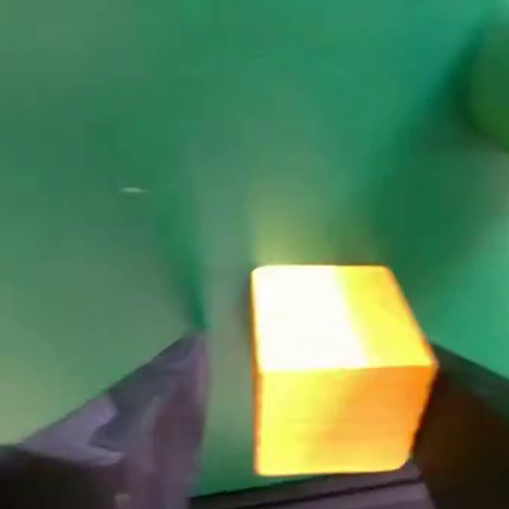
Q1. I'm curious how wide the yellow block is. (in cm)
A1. roughly 3.1 cm

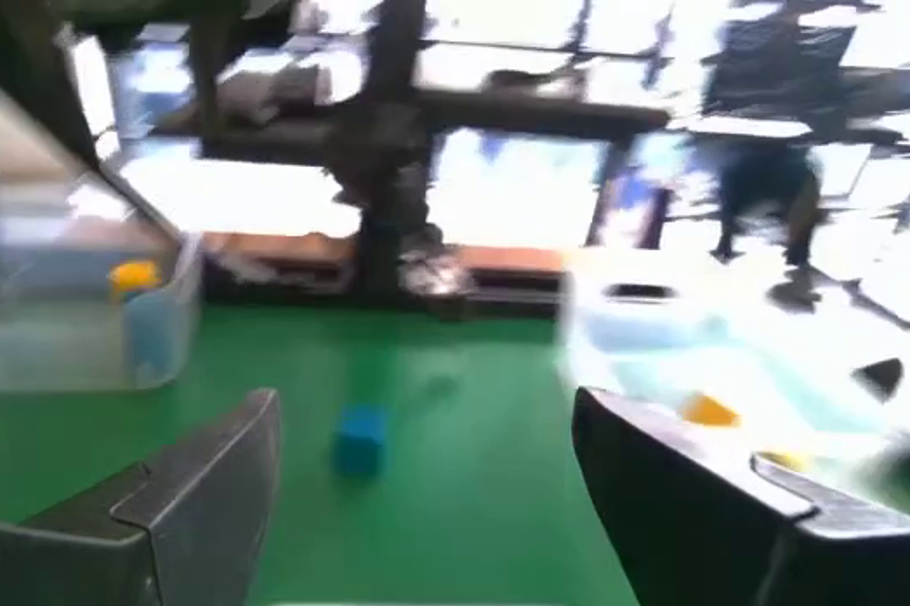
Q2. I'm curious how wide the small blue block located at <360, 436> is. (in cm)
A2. roughly 2.9 cm

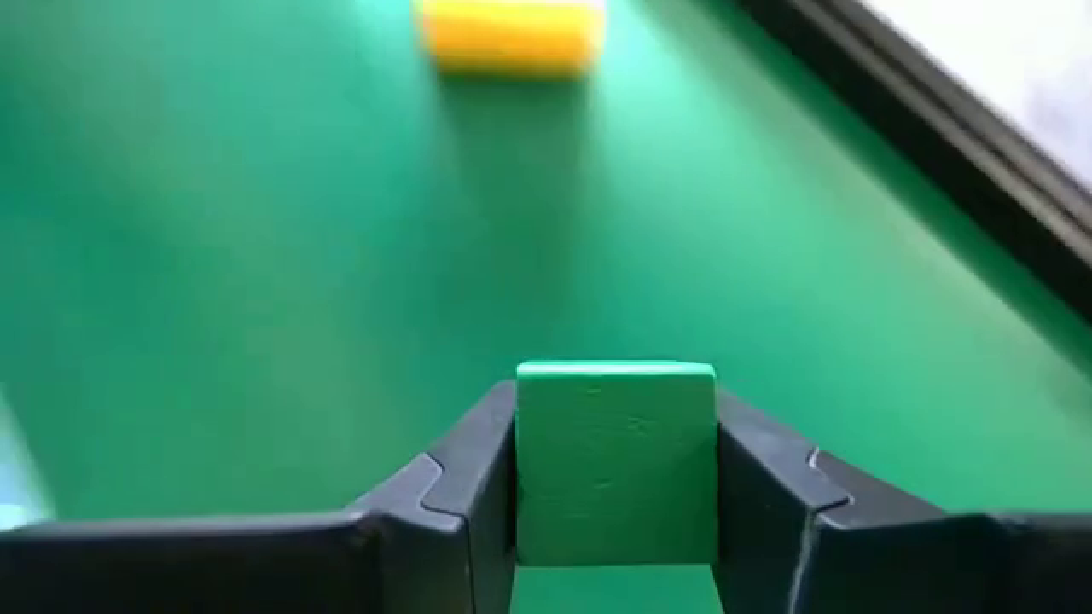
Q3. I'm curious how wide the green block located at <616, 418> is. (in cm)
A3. roughly 3.0 cm

